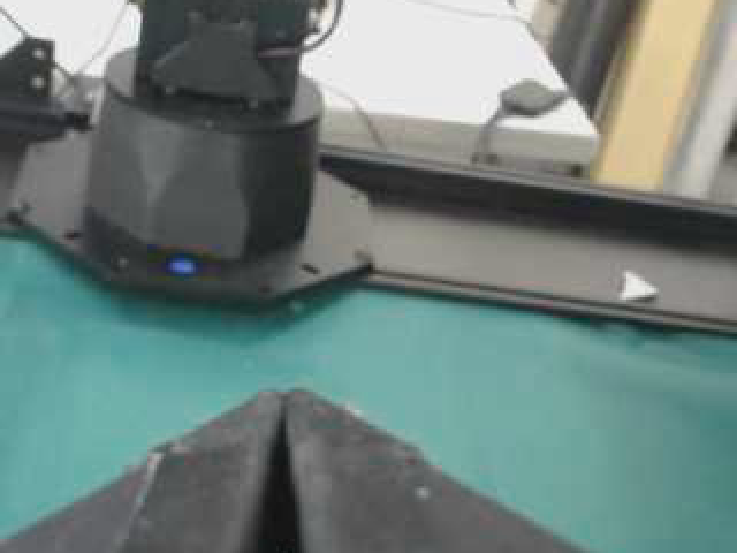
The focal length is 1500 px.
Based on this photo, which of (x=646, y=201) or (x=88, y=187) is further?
(x=646, y=201)

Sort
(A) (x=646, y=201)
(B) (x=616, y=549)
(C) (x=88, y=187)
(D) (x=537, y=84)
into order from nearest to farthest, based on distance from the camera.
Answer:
(B) (x=616, y=549) < (C) (x=88, y=187) < (A) (x=646, y=201) < (D) (x=537, y=84)

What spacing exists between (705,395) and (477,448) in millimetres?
151

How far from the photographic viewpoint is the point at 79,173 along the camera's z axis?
82.6 cm

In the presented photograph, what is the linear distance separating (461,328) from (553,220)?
16.9 cm

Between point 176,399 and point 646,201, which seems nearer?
point 176,399

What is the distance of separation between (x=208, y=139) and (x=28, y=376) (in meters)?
0.14

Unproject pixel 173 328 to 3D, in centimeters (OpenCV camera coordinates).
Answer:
(-9.5, 2.5, 73.1)

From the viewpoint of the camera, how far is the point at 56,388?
2.172 feet

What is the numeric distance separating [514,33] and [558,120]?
0.20 m

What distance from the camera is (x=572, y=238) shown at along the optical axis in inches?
36.23

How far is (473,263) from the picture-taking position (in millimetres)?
861

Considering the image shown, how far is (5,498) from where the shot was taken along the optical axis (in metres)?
0.58

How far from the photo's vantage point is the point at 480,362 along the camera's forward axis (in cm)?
76.2

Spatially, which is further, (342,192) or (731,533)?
(342,192)

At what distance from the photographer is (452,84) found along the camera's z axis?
4.066ft

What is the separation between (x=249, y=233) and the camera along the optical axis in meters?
0.75

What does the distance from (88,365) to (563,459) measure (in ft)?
0.73

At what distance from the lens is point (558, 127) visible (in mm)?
1198

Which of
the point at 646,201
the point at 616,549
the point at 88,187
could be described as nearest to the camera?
the point at 616,549

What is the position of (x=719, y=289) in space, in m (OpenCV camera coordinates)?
(0.206, 0.008, 0.893)

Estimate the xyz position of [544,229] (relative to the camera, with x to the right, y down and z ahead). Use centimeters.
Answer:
(10.7, -2.8, 92.3)

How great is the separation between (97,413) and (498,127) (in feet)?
1.96
